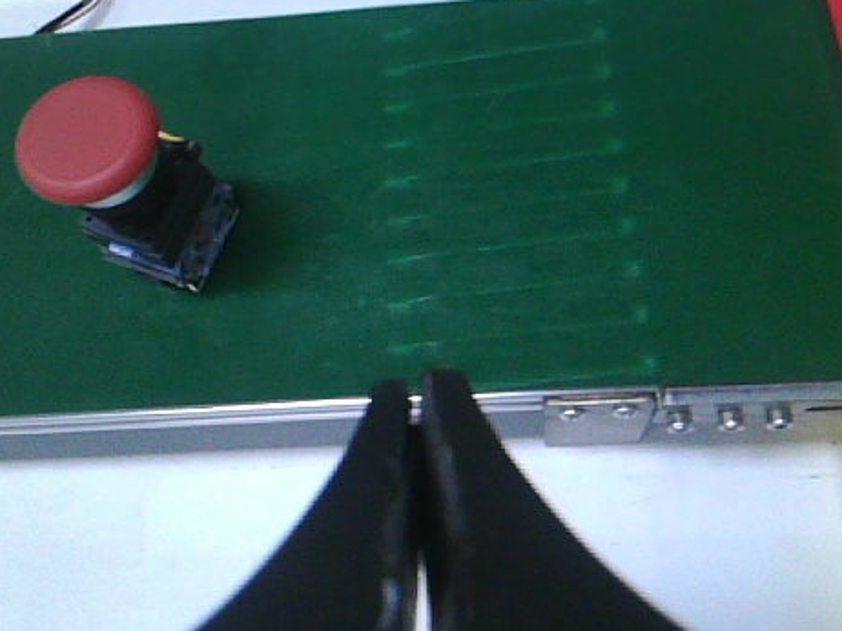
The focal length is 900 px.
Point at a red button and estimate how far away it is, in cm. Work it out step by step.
Position in the image: (86, 137)
Edges: (20, 173), (154, 106)
Apparent size = √((154 - 20)² + (173 - 106)²) = 150 px
Real size ≈ 3.7 cm
Distance = focal length · real size / apparent size = 900 · 3.7 / 150 = 22.2 cm
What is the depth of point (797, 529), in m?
0.305
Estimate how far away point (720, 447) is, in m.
0.319
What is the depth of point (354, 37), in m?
0.328
